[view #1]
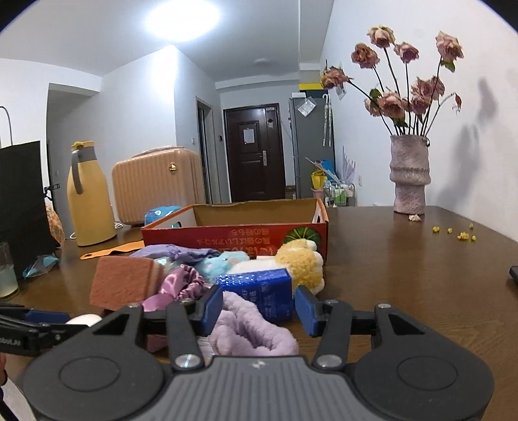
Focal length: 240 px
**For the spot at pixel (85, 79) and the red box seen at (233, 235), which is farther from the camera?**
the spot at pixel (85, 79)

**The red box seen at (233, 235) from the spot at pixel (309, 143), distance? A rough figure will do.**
295 centimeters

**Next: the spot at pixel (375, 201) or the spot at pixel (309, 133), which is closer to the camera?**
the spot at pixel (375, 201)

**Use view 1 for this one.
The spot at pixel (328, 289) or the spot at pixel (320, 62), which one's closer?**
the spot at pixel (328, 289)

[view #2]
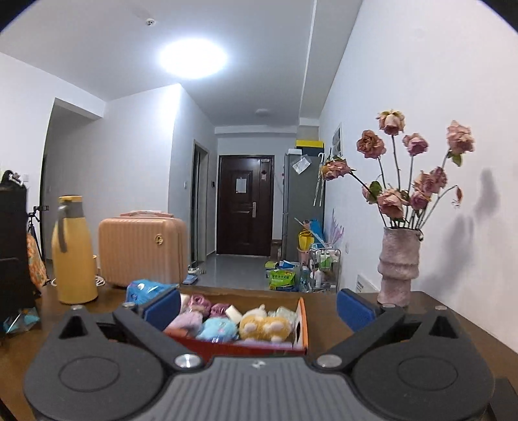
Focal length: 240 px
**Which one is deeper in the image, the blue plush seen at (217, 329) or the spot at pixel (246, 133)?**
the spot at pixel (246, 133)

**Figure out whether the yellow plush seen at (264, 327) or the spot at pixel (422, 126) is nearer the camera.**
the yellow plush seen at (264, 327)

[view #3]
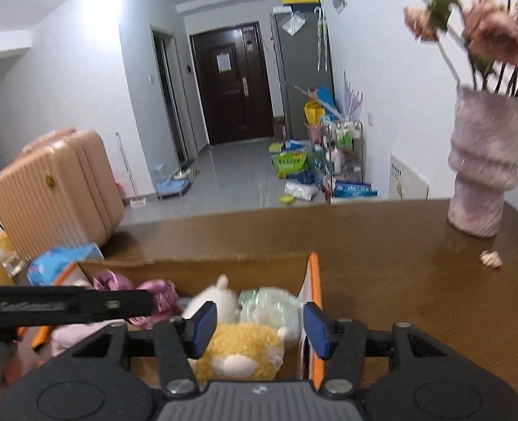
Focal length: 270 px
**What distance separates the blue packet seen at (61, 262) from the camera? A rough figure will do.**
33 centimeters

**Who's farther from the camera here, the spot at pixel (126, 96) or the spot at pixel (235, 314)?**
the spot at pixel (126, 96)

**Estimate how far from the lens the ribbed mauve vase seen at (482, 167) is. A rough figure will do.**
29 centimeters

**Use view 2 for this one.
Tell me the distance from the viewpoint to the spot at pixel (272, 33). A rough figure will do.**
172 centimeters

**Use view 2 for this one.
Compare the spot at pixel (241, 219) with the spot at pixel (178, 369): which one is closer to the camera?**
the spot at pixel (178, 369)

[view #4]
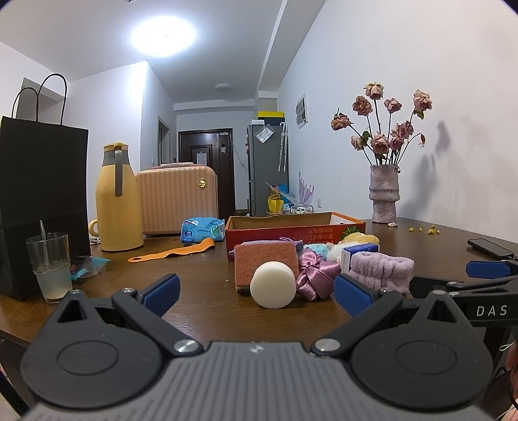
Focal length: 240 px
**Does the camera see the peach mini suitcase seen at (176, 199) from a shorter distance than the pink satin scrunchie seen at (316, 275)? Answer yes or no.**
no

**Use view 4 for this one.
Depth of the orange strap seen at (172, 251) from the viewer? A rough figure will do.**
60 centimeters

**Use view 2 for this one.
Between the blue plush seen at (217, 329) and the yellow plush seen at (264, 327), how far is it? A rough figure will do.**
9 centimeters

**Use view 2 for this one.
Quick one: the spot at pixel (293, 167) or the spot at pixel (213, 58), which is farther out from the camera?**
the spot at pixel (293, 167)

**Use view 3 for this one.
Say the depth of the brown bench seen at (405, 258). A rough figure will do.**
33 centimeters

